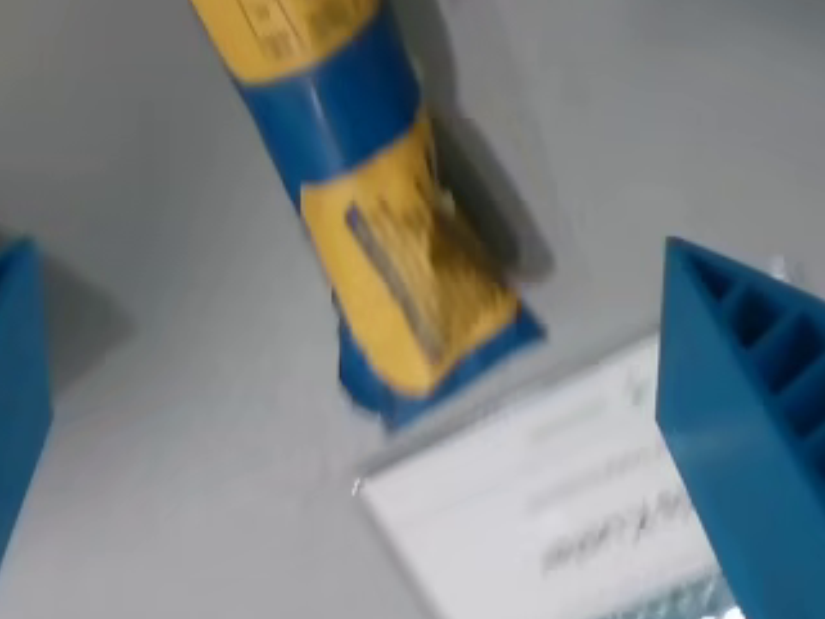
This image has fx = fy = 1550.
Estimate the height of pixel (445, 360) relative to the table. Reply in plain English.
Its height is 29 mm.
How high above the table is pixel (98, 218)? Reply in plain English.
Its height is 0 mm.
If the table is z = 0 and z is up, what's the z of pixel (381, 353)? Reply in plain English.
It's 29 mm up.
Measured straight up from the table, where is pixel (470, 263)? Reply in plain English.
Its height is 25 mm.
